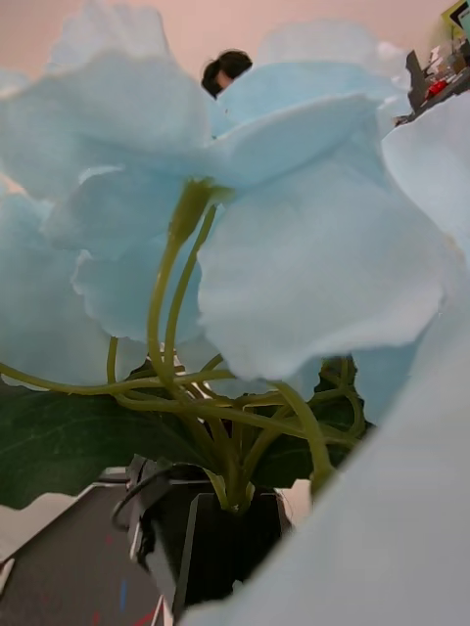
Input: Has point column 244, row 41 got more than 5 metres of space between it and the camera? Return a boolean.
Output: false
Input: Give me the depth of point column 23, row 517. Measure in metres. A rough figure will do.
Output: 2.59 metres
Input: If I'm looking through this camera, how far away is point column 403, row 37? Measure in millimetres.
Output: 2318 millimetres
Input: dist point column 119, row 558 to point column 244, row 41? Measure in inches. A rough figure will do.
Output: 112 inches
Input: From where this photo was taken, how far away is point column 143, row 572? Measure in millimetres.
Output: 1711 millimetres
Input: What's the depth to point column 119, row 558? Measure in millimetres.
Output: 1895 millimetres
